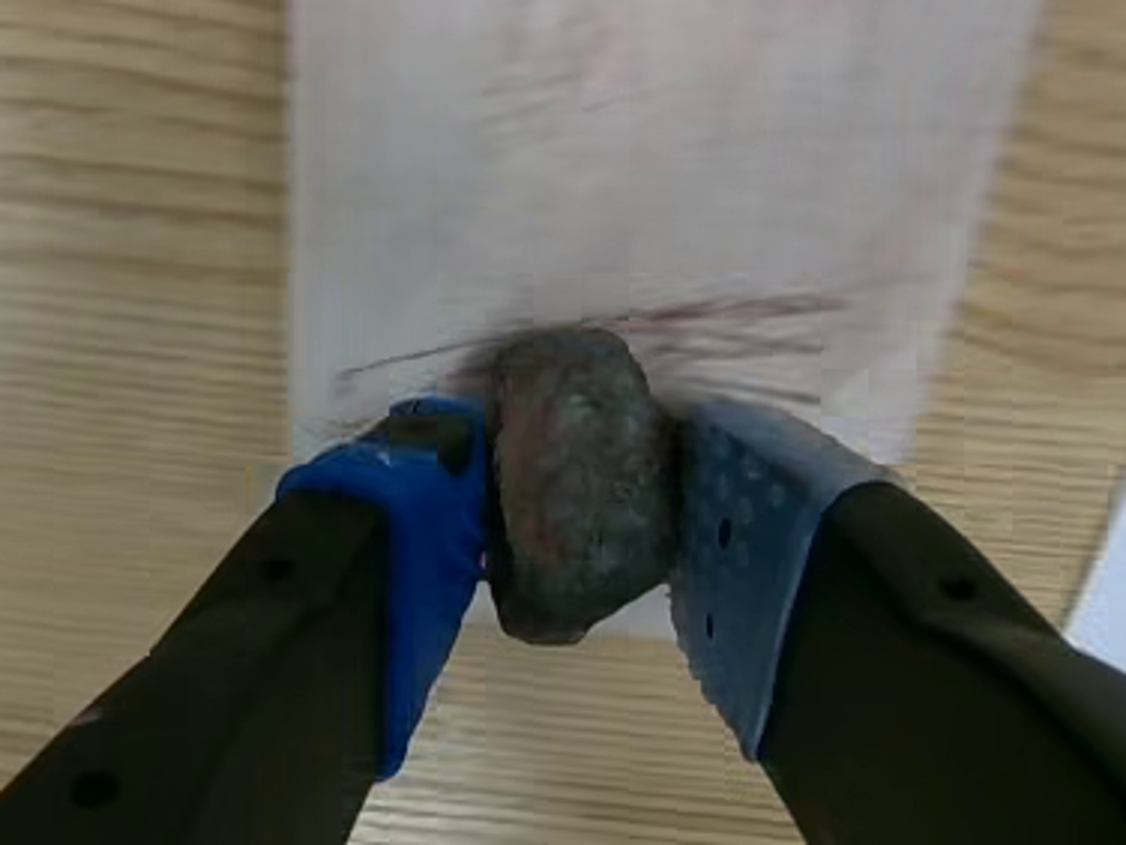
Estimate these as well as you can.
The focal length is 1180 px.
1. Camera-wise, the white streak plate or the grey-brown mineral, which is closer?
white streak plate
2. I'm about to grab the grey-brown mineral. How wide is it? I need it in inches. Just the number.
0.8
